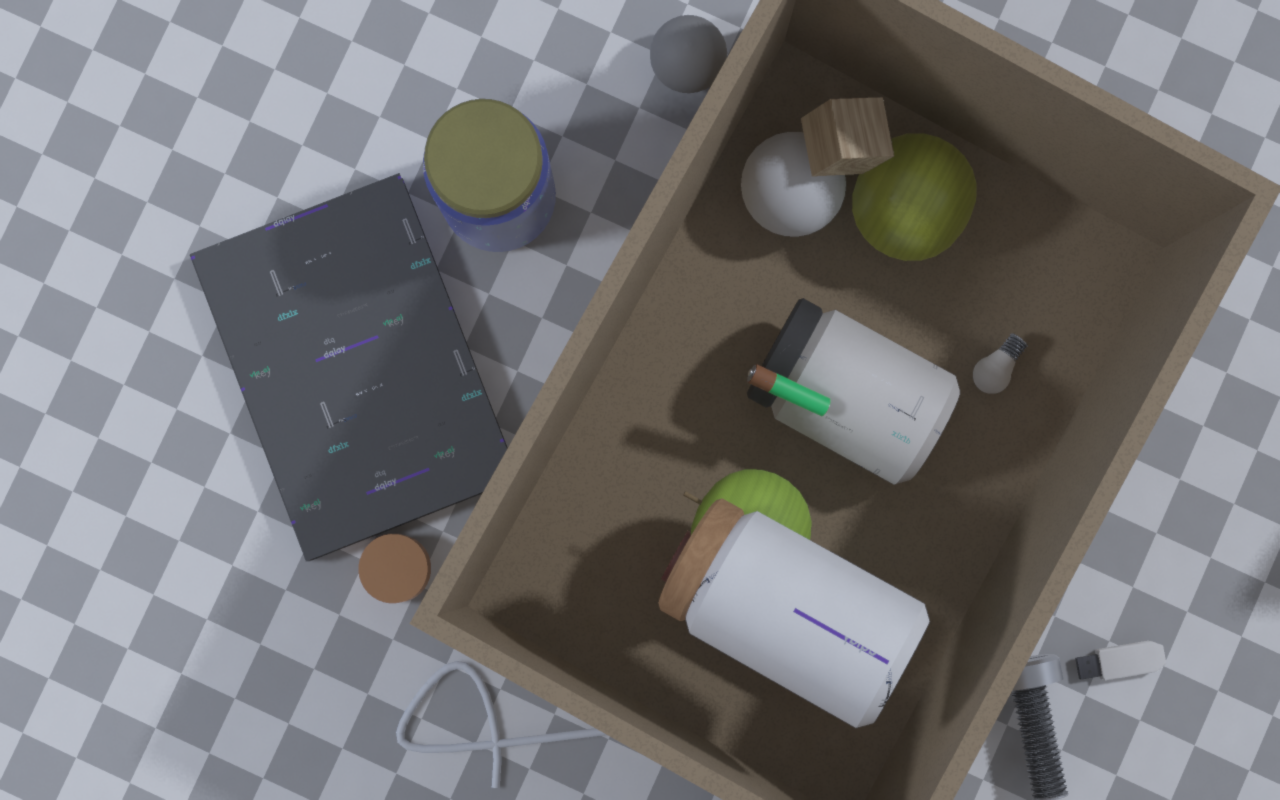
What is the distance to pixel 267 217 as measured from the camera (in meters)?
1.115

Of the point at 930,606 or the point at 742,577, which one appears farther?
the point at 930,606

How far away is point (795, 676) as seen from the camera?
0.938m

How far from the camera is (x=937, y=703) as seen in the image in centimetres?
103.4

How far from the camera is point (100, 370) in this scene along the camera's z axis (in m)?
1.109

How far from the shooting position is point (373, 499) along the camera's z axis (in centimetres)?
108.7

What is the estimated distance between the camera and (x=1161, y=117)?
1119 mm

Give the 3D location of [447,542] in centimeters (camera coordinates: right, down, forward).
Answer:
(-10.6, 7.9, 110.1)

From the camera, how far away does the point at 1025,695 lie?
1.071 m

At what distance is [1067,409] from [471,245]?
342mm

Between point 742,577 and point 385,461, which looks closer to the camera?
point 742,577

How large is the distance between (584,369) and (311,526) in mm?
196

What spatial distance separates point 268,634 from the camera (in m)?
1.098

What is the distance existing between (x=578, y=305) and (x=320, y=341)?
5.65 inches

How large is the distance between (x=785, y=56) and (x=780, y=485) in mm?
258

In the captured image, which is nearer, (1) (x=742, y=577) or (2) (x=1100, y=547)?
(1) (x=742, y=577)

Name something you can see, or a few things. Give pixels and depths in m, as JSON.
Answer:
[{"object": "jar", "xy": [863, 391], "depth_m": 1.038}]

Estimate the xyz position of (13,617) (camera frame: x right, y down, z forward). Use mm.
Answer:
(-345, 120, 1098)
